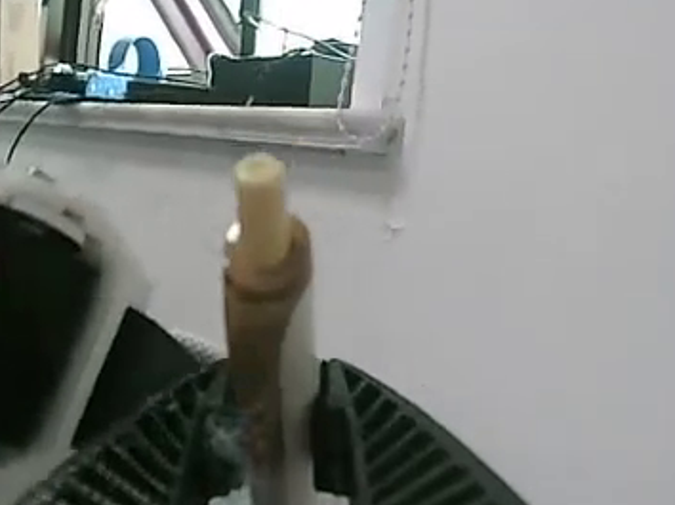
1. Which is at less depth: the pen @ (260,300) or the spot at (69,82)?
The pen @ (260,300)
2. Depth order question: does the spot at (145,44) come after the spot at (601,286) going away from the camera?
Yes
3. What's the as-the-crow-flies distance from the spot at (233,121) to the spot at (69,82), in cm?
~39 centimeters
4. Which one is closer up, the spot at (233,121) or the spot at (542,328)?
The spot at (542,328)
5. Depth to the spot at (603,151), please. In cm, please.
~52 centimeters
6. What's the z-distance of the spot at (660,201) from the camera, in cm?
~49 centimeters
